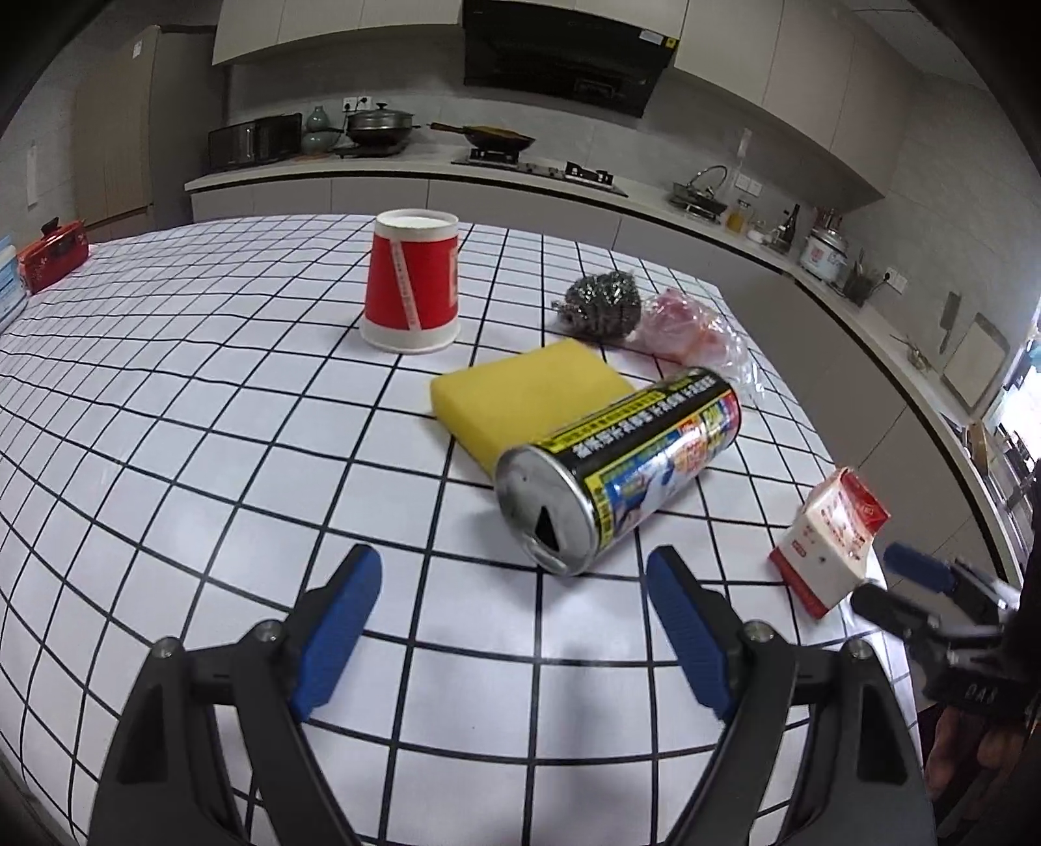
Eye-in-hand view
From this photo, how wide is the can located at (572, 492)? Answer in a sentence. A gripper closing on the can located at (572, 492) needs an opening of about 4.5 centimeters.
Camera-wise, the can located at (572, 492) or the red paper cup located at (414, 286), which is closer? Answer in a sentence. Depth-wise, of the can located at (572, 492) and the red paper cup located at (414, 286), the nearer is the can.
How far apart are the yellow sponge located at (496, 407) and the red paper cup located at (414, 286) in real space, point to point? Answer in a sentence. The red paper cup located at (414, 286) lies at a distance from the yellow sponge located at (496, 407) of about 9.6 centimeters.
